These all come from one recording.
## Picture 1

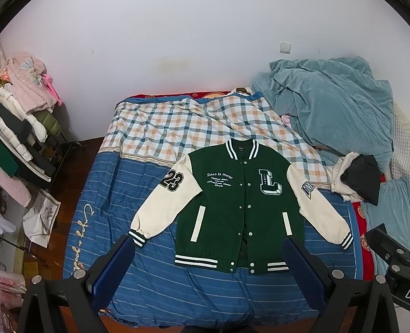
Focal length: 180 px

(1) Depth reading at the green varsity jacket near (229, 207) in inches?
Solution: 33.0 in
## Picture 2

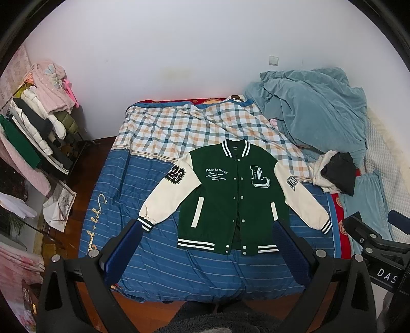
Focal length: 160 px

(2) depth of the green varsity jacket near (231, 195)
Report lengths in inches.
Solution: 34.7 in
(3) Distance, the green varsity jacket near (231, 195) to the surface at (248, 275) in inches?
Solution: 18.0 in
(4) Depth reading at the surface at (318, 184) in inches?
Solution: 34.6 in
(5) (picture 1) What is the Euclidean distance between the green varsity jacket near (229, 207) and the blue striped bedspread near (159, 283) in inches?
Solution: 19.0 in
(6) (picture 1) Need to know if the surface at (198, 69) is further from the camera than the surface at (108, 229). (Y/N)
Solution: Y
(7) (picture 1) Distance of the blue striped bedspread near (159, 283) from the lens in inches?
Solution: 24.8 in
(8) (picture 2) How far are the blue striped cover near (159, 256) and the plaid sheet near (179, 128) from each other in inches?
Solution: 37.2 in
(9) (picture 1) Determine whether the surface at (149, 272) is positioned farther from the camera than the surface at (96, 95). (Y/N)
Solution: N
